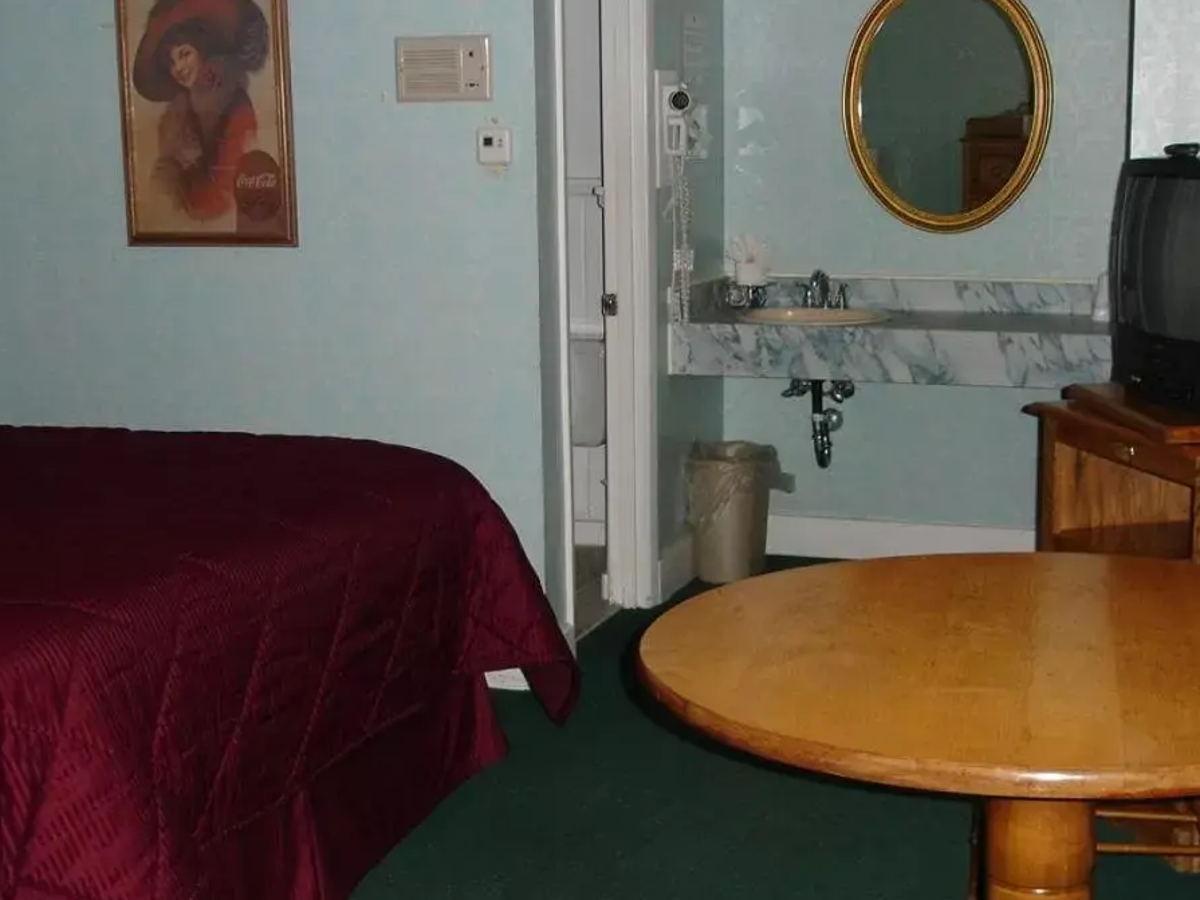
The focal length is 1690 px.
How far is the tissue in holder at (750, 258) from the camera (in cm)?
521.9
